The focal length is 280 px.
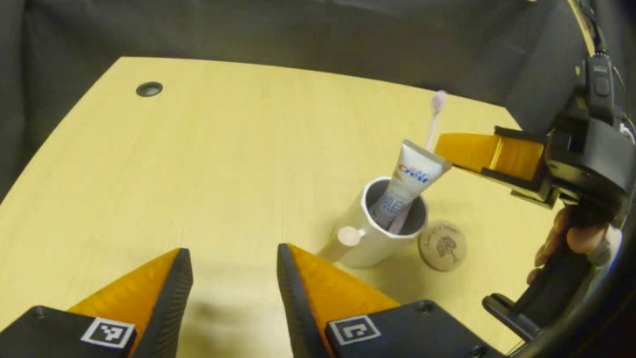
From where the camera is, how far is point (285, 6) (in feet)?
1.812

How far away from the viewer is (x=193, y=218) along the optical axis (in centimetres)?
34.2

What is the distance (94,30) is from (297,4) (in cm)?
60.1

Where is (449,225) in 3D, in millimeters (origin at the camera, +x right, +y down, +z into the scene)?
(238, 100, 452)

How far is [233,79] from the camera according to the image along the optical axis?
592mm

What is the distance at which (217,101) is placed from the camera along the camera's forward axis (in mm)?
521

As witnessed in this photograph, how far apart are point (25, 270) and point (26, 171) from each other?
0.680ft

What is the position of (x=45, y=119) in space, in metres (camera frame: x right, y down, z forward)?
(-0.959, -0.206, 0.623)

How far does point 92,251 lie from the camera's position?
0.852 feet

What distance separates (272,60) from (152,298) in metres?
0.722

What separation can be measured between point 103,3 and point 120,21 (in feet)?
0.279

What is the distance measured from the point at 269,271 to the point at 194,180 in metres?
0.187

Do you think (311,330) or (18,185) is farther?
(18,185)

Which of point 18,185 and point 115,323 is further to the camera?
point 18,185

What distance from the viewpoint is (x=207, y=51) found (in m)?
0.630

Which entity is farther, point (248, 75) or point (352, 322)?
point (248, 75)

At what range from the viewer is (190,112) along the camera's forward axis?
480 millimetres

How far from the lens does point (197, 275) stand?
0.294m

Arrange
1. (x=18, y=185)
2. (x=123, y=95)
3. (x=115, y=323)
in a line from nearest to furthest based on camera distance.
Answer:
(x=115, y=323) → (x=18, y=185) → (x=123, y=95)

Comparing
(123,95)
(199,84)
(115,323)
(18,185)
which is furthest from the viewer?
(199,84)

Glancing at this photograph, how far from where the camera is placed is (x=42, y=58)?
0.510 m

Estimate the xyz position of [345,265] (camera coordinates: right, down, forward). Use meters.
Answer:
(0.044, 0.131, 0.365)

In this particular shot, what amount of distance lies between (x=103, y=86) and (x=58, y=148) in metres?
0.237
